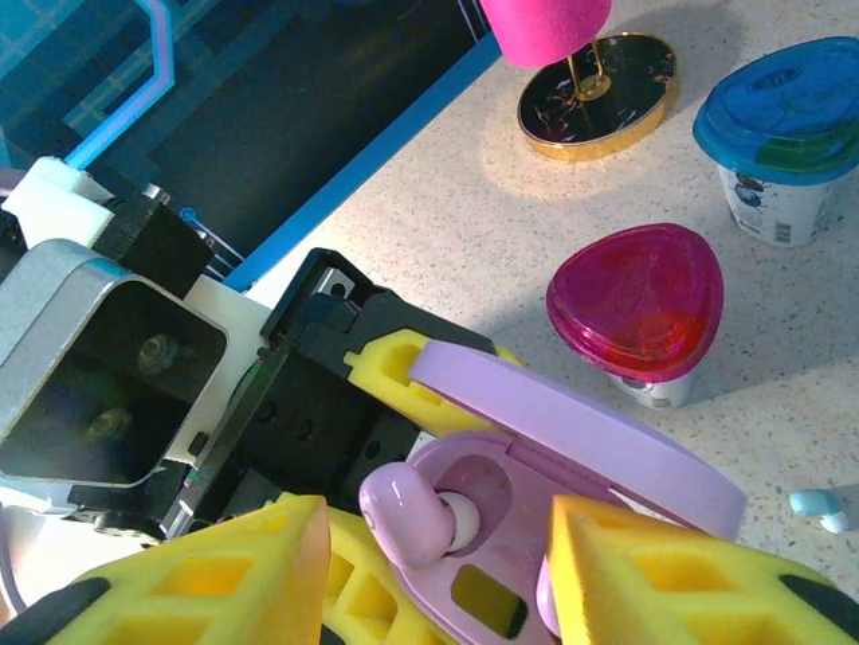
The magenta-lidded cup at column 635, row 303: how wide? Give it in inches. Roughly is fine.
4 inches
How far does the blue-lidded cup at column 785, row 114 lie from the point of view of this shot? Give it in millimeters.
308 millimeters
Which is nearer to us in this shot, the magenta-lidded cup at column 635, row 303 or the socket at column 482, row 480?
the socket
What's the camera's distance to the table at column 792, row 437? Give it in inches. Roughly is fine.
12 inches
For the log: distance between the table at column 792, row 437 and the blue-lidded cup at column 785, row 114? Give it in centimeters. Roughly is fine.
19 centimeters
